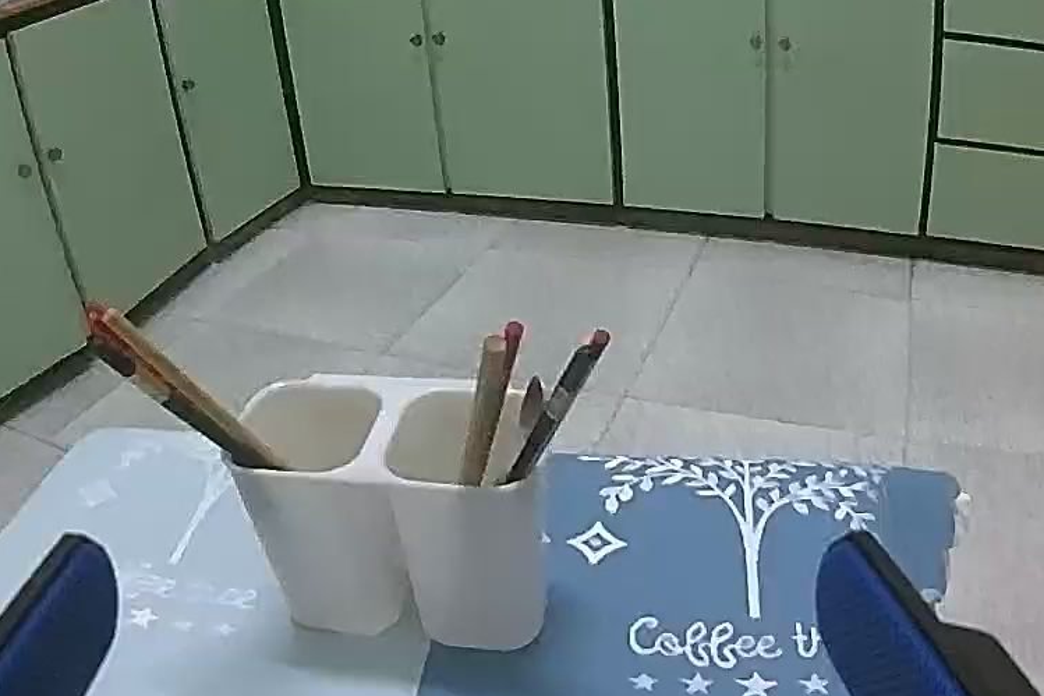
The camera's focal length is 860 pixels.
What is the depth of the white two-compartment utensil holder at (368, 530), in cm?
40.4
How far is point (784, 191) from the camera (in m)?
1.830
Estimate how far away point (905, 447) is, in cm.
123.5
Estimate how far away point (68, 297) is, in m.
1.680
